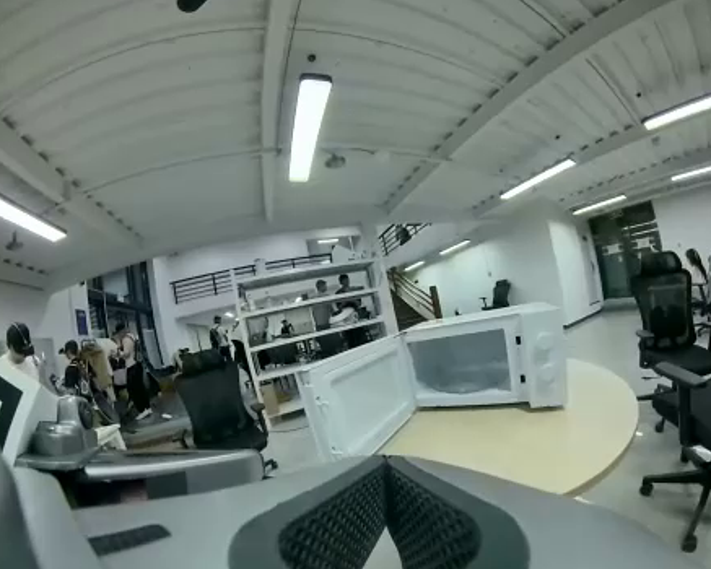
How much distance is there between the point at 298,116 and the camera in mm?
1628

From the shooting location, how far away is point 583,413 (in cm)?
37.5

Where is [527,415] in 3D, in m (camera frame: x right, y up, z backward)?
(0.423, -0.309, -0.456)

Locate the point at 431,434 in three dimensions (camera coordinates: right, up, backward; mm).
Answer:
(184, -368, -511)

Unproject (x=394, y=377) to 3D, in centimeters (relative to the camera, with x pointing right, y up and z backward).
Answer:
(10.4, -25.5, -63.2)

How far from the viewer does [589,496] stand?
0.198 meters

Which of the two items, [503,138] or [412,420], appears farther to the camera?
[503,138]

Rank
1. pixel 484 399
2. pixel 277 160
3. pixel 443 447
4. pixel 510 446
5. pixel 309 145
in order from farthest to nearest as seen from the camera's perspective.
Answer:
pixel 277 160 > pixel 309 145 > pixel 484 399 > pixel 443 447 > pixel 510 446

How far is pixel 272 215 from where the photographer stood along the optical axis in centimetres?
340.9

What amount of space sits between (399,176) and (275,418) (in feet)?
12.341

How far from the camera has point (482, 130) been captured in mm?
2232

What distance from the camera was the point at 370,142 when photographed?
2.605m

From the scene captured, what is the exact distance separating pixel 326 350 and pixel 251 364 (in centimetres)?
124.5

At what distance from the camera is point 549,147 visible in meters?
2.704

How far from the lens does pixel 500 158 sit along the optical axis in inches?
119.86

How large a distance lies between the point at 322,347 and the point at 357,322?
76.7 centimetres

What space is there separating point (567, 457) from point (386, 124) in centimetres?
284.7

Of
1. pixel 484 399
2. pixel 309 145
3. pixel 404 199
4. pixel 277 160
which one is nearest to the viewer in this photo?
pixel 484 399

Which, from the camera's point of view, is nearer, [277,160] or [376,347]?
[376,347]

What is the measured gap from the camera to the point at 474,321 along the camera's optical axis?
584 millimetres

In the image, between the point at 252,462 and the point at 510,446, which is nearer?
the point at 252,462

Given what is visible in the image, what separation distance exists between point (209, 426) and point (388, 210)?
3.834m

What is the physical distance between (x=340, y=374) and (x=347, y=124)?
99.01 inches
